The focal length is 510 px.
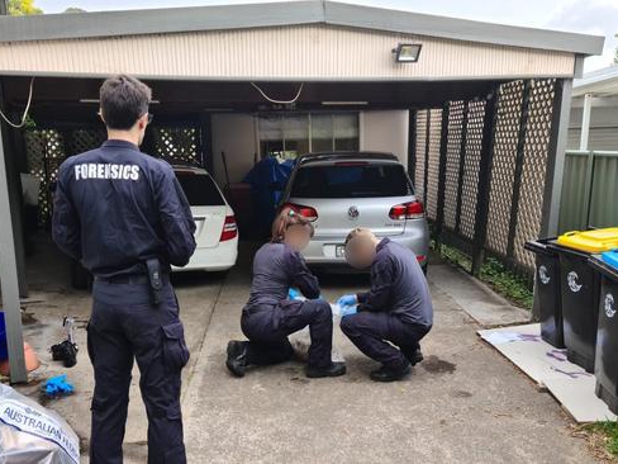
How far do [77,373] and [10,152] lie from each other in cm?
300

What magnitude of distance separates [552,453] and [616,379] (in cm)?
64

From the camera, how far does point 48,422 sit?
268cm

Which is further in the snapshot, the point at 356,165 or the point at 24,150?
the point at 24,150

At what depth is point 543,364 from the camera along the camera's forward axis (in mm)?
3971

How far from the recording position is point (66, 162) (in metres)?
2.35

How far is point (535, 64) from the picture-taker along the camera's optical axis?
425cm

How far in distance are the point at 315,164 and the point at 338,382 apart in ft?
9.41

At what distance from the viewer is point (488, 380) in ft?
12.6

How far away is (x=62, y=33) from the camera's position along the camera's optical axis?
3.40m

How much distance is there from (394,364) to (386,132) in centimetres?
772

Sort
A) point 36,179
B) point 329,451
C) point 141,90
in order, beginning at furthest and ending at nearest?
point 36,179, point 329,451, point 141,90

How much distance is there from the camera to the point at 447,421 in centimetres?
329

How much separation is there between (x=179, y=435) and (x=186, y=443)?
67 centimetres

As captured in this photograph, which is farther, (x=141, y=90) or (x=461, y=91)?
(x=461, y=91)

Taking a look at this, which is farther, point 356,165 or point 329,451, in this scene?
point 356,165

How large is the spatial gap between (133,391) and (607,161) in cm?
449

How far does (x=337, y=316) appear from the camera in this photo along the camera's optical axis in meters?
4.97

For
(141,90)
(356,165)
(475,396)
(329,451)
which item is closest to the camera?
(141,90)

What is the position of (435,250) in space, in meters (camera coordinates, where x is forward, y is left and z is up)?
(8.25, -2.03, -0.30)

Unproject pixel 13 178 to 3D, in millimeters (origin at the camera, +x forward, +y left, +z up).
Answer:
(5860, 3333, 607)

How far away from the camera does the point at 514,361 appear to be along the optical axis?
4062 millimetres

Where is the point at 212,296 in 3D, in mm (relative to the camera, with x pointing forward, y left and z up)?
(6096, 1141, -755)
